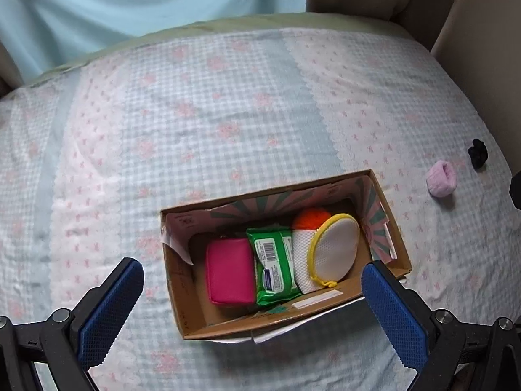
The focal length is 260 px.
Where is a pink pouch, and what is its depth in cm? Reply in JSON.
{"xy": [231, 276], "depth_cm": 35.2}
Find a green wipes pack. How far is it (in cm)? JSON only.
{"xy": [273, 245], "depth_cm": 36.8}
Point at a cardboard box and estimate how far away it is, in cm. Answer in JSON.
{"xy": [189, 226], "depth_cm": 38.7}
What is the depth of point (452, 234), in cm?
41.8
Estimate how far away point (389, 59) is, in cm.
62.1
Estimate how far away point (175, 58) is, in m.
0.597
